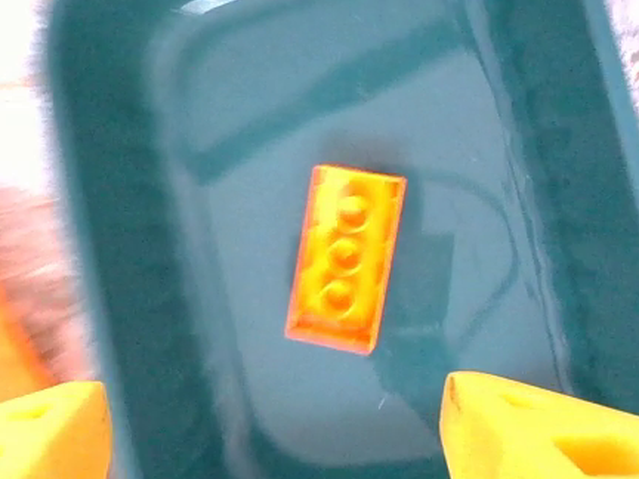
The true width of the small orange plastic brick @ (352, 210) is 34 mm.
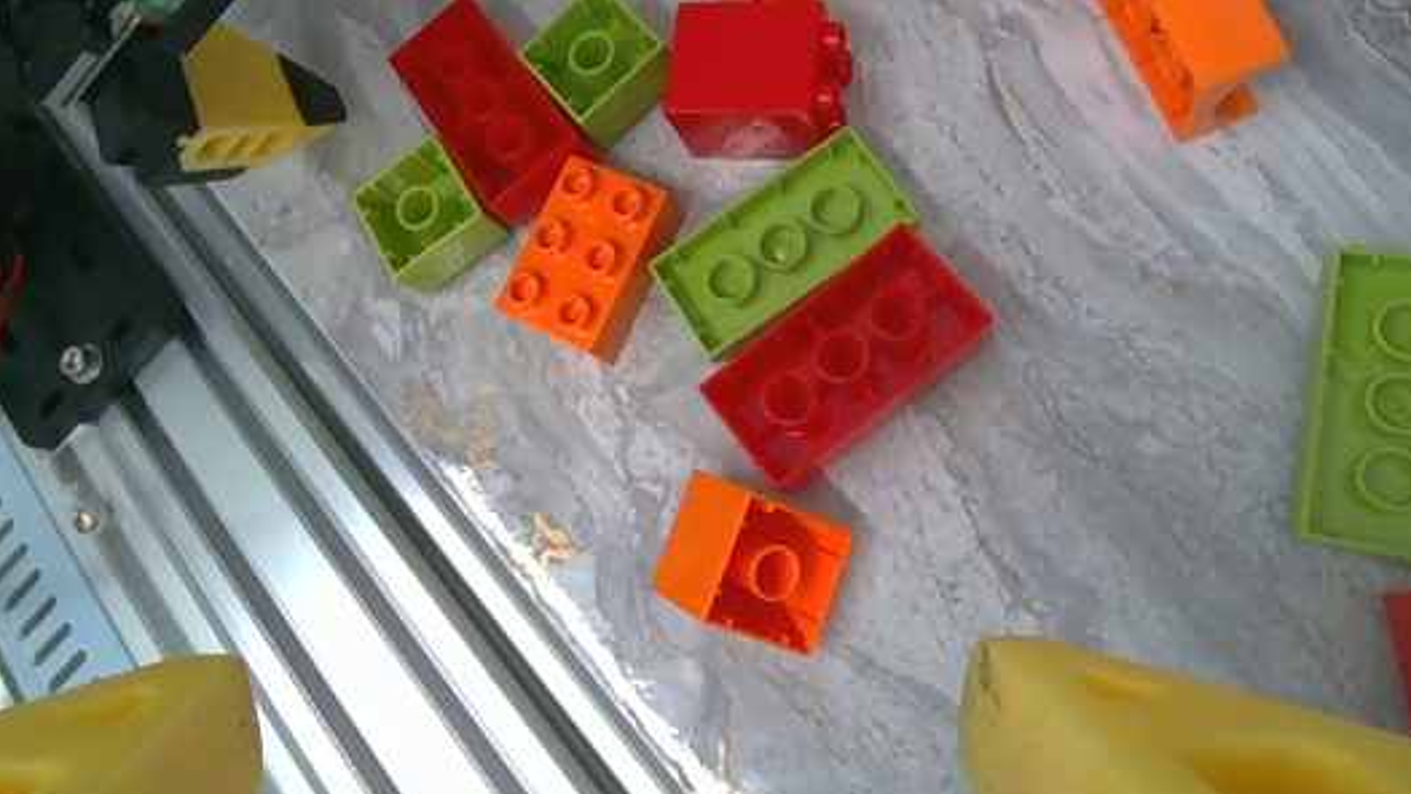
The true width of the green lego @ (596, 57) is 36 mm.
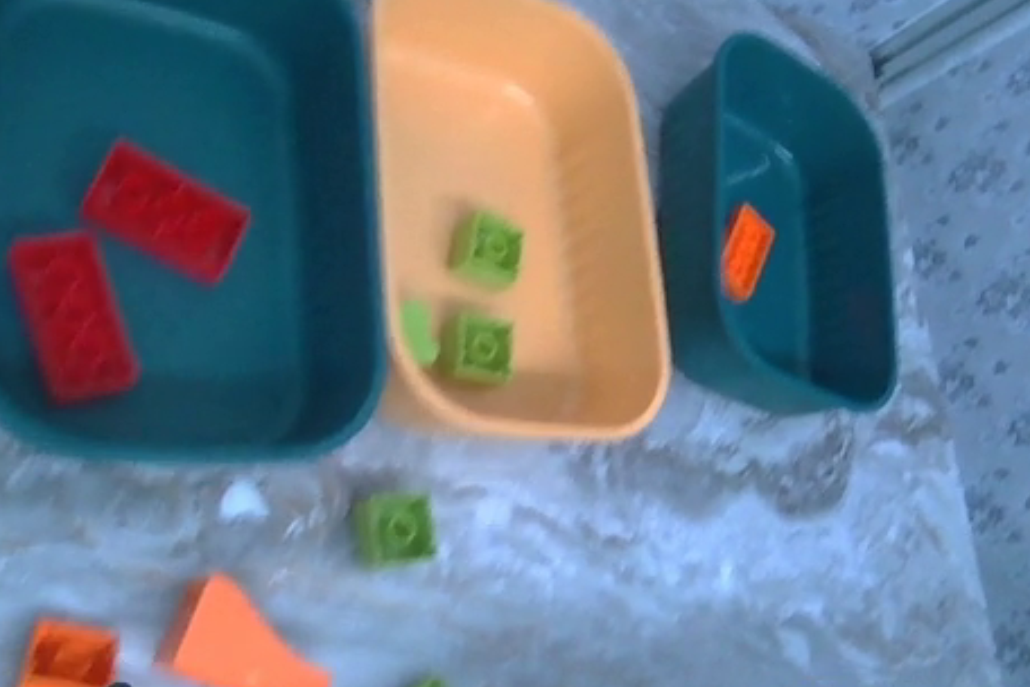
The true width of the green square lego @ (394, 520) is 36 mm.
